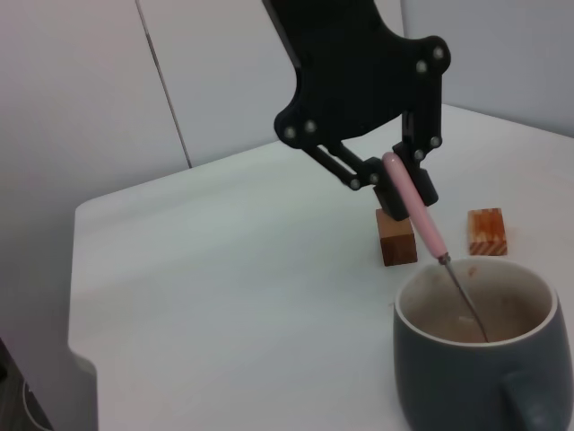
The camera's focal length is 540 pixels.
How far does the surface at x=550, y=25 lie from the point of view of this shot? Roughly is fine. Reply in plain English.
The camera sees the surface at x=550, y=25 at a depth of 64 centimetres.

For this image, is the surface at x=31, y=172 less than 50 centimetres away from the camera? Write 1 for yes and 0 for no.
0

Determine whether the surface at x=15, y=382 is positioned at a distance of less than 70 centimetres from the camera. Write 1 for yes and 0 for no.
0

